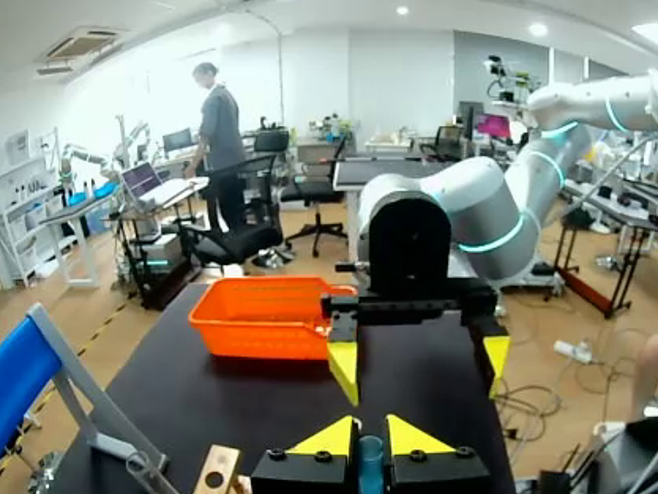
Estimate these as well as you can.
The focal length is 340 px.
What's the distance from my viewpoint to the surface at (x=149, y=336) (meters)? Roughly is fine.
Roughly 0.6 m.
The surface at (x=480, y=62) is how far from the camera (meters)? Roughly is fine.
Roughly 4.3 m.
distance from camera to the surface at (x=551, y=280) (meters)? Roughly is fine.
Roughly 2.0 m.
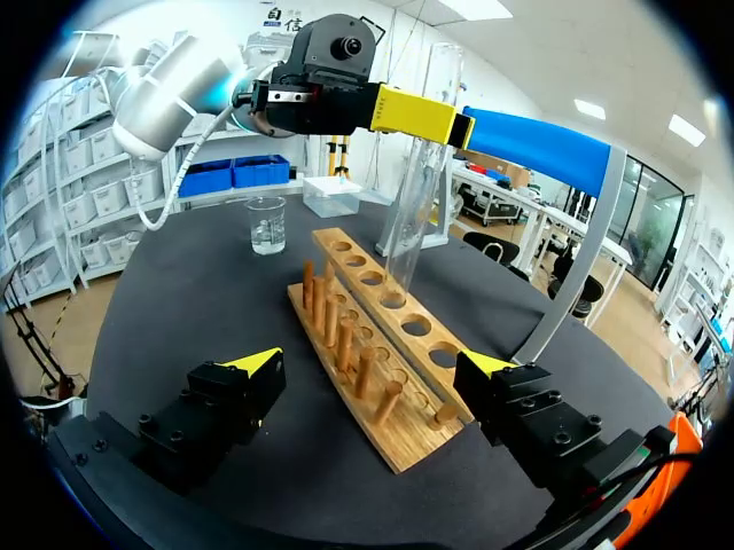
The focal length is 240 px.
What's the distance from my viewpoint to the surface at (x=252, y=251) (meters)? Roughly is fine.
Roughly 0.4 m.
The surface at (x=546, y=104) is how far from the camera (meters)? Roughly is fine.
Roughly 3.3 m.
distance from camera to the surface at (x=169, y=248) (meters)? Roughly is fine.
Roughly 0.3 m.
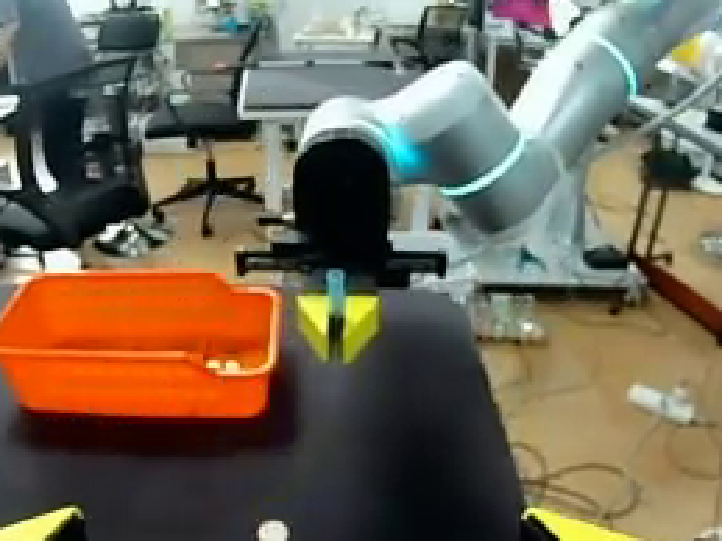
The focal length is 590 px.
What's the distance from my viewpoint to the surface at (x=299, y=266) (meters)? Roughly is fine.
Roughly 0.4 m.
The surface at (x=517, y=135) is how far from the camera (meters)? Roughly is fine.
Roughly 0.5 m.
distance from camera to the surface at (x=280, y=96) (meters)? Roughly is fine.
Roughly 1.8 m.
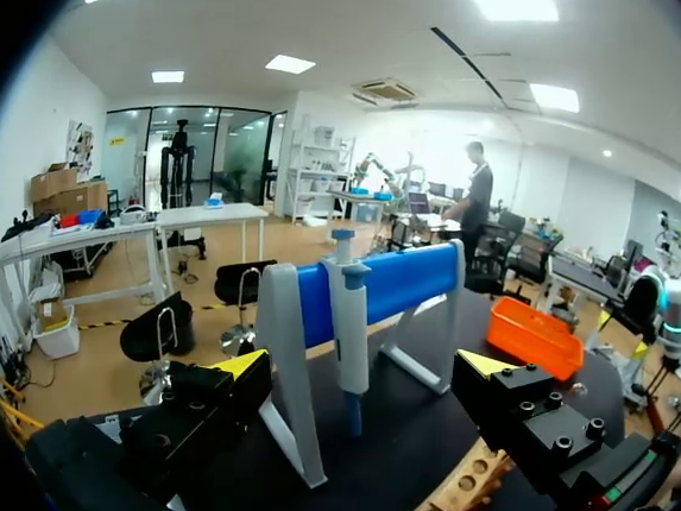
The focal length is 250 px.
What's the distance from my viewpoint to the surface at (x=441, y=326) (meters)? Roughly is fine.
Roughly 0.6 m.
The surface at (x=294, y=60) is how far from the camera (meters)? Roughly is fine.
Roughly 2.6 m.
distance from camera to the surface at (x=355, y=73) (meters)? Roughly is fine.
Roughly 3.0 m.
